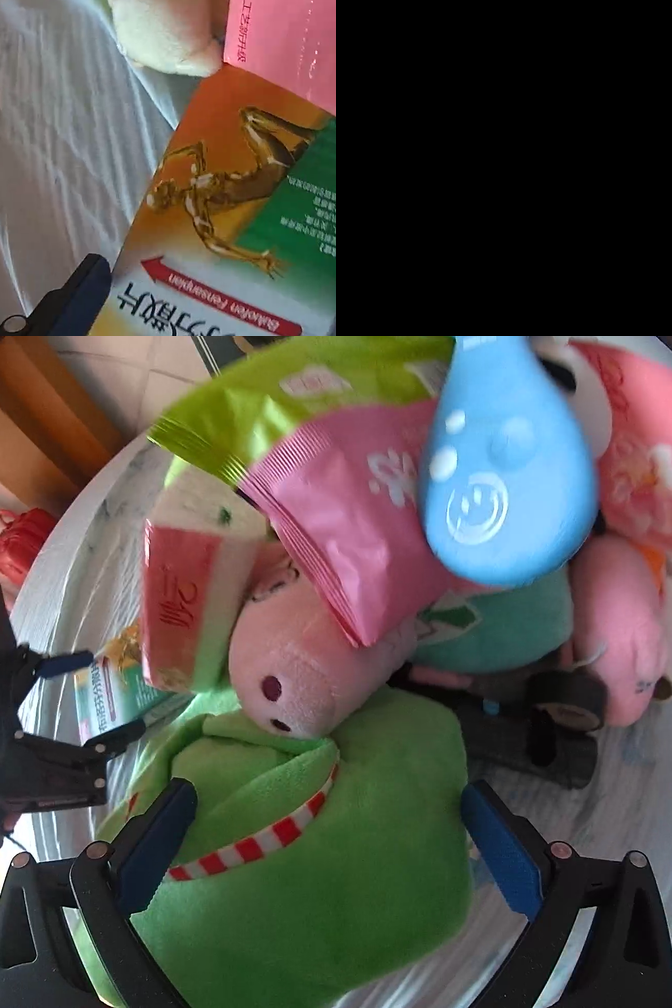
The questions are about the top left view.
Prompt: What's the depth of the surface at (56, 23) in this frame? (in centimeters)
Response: Close to 18.2cm.

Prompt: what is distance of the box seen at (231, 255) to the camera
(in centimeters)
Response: Looks like 10.6cm.

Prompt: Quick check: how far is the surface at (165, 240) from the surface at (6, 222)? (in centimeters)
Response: It's about 9.3cm.

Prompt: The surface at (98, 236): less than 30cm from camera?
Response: Yes.

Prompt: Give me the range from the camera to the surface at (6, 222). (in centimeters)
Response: It's 15.0cm away.

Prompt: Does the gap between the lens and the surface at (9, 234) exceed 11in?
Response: No.

